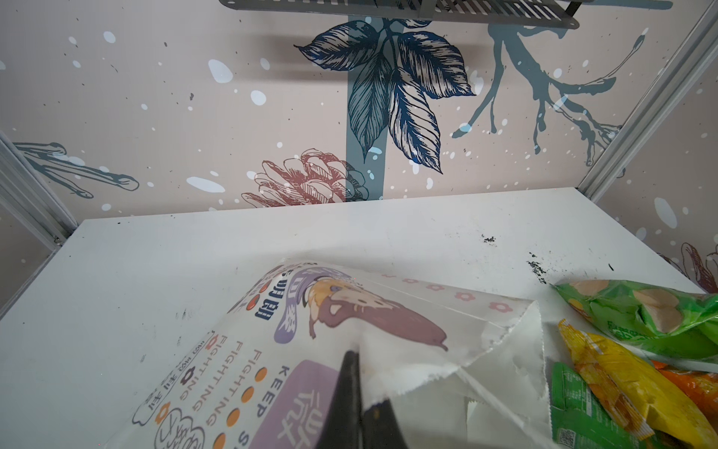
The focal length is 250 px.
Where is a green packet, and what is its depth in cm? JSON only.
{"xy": [647, 306], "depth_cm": 29.6}
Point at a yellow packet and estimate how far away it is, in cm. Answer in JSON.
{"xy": [644, 403], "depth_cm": 25.3}
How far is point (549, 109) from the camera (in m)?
0.535
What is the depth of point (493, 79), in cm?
47.8
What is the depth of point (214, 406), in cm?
14.4
